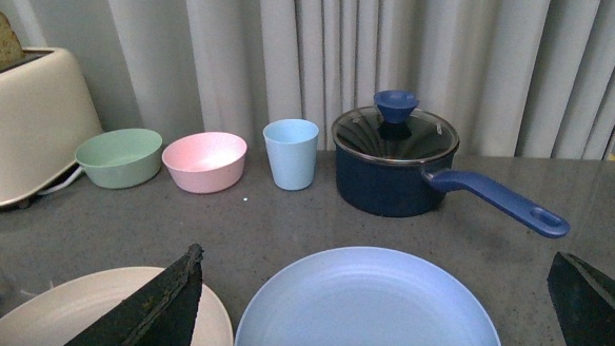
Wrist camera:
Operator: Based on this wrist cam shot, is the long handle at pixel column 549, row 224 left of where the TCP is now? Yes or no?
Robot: No
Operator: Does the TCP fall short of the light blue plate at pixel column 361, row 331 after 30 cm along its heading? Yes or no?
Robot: No
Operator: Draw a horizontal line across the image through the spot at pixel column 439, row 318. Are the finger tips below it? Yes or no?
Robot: No
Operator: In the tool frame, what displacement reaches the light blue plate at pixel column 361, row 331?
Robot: Right by 1.4 cm, down by 25.1 cm, forward by 18.4 cm
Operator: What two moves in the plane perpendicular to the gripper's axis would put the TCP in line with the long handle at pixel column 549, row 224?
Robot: Right by 18.0 cm, down by 15.8 cm
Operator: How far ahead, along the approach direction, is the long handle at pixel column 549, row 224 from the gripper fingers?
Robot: 22.4 cm
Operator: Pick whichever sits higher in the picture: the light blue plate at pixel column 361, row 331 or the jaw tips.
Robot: The jaw tips
